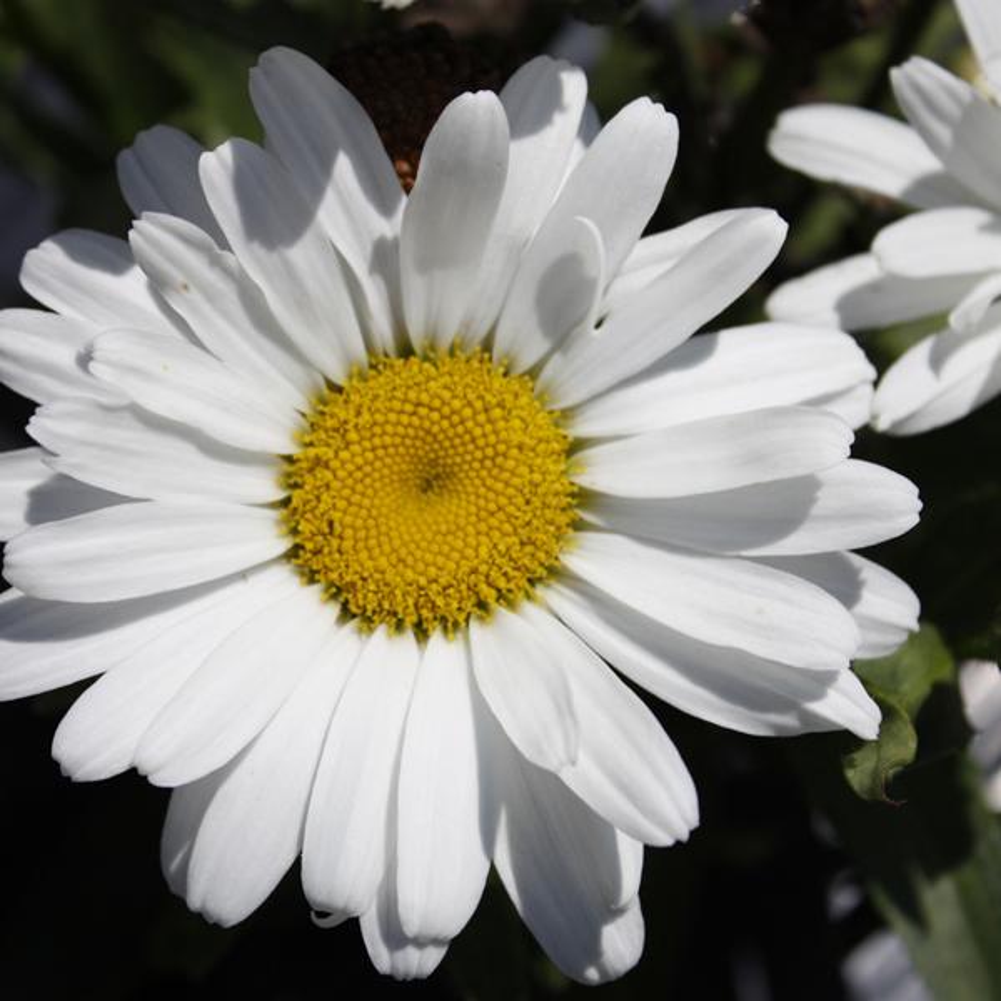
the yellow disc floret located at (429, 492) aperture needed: 23 mm
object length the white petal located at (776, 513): 26 mm
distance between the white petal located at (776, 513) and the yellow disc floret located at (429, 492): 33 mm
